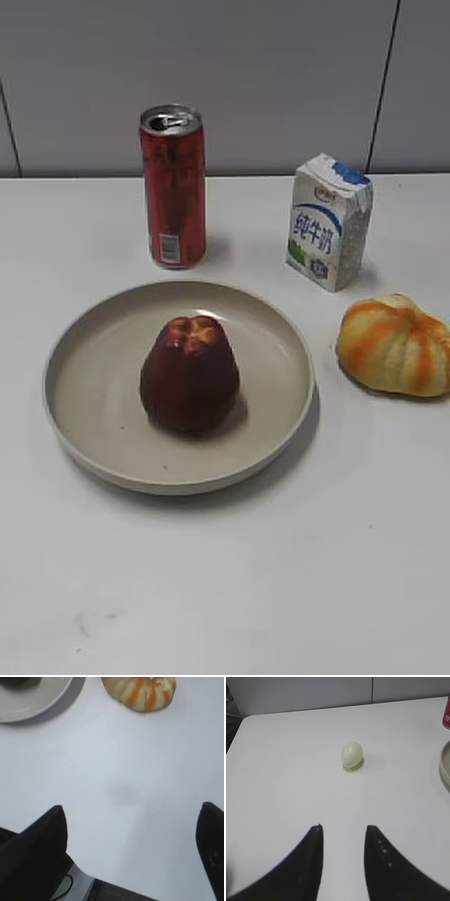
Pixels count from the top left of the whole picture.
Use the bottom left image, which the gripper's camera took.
lateral correction for the plate at pixel <35, 698> = left
vertical TCP jog to the plate at pixel <35, 698> in wrist frame = up: 2.9cm
the plate at pixel <35, 698> offset from the fingertips along pointing direction = 24.7cm
